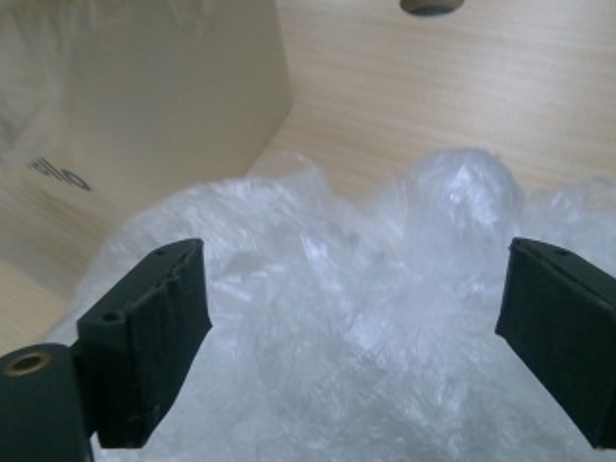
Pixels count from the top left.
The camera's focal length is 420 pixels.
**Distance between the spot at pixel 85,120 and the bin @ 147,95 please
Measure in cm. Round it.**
about 3 cm

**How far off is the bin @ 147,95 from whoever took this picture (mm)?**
about 175 mm

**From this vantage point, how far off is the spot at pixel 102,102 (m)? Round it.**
about 0.16 m

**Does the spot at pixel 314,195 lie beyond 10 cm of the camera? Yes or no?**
yes

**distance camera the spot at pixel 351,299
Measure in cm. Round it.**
about 19 cm

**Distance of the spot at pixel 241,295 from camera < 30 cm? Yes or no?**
yes

